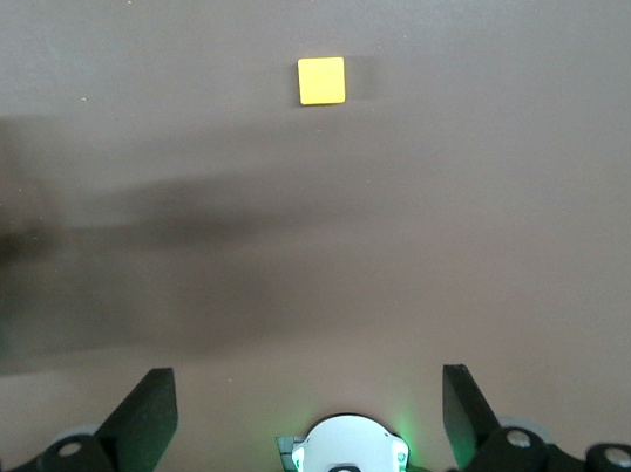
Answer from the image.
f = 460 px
how far is the hand from the block near <319, 74> at the finger tips
a) 26.4 centimetres
b) 38.7 centimetres
c) 18.0 centimetres
d) 56.7 centimetres
Answer: b
